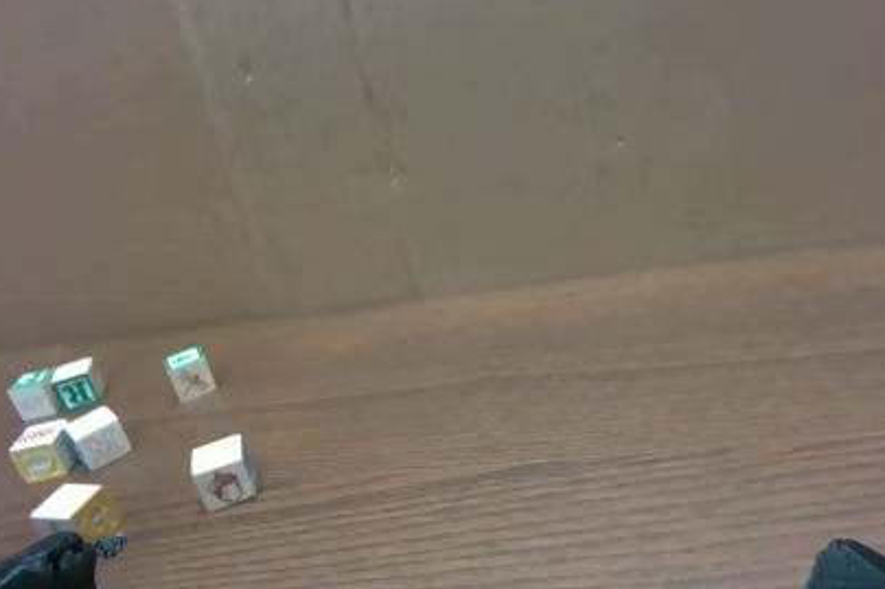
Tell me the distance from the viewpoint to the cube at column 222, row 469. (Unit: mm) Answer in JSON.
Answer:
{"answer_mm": 417}
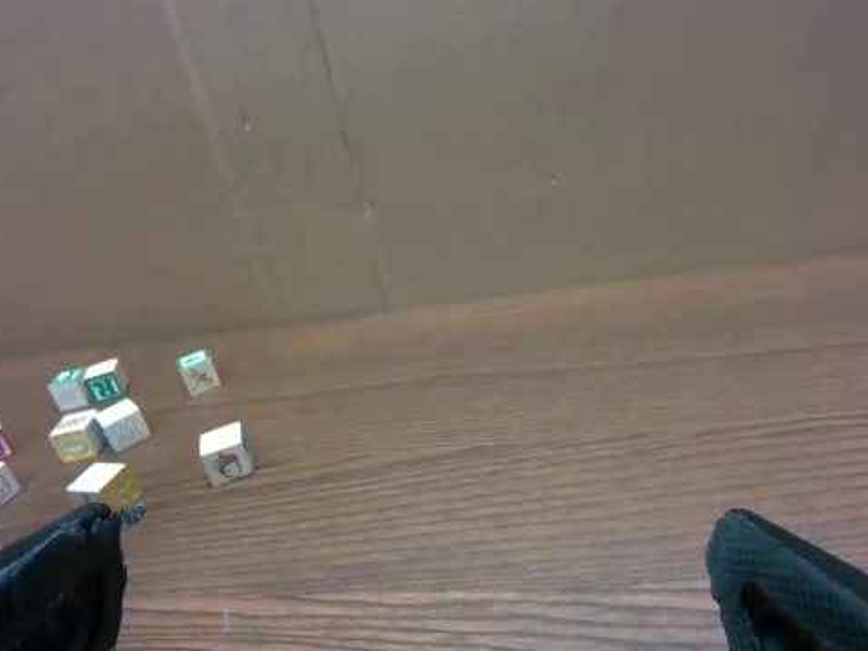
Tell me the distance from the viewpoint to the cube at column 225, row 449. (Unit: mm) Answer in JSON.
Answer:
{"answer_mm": 417}
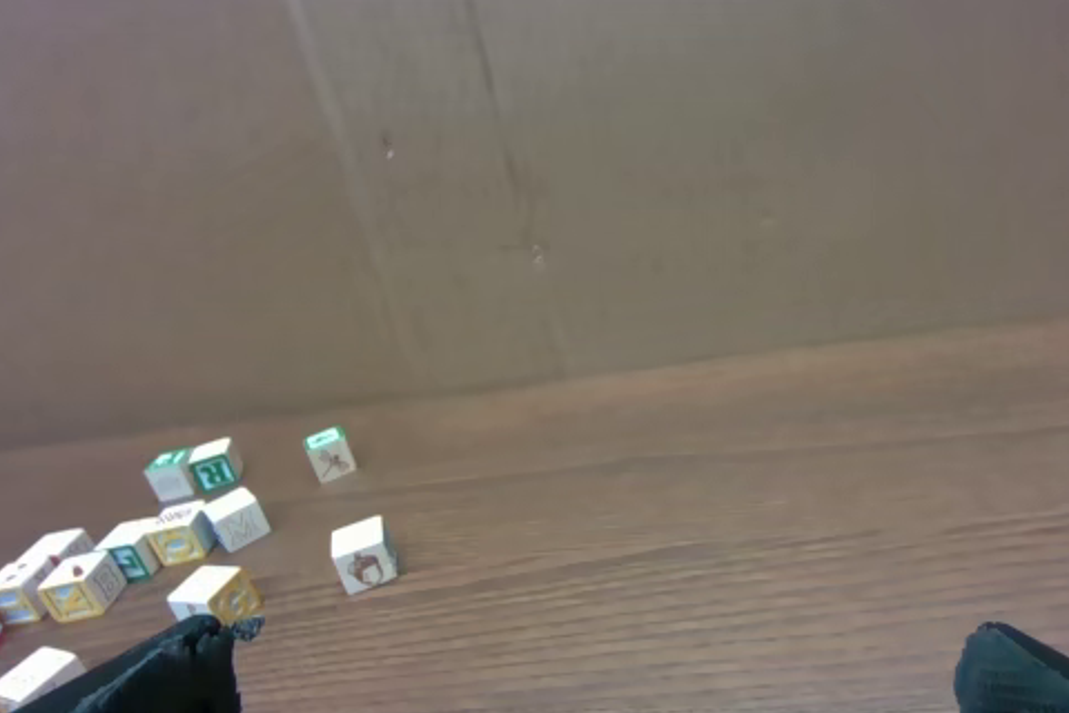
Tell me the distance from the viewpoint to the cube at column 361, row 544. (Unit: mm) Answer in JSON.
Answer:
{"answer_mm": 419}
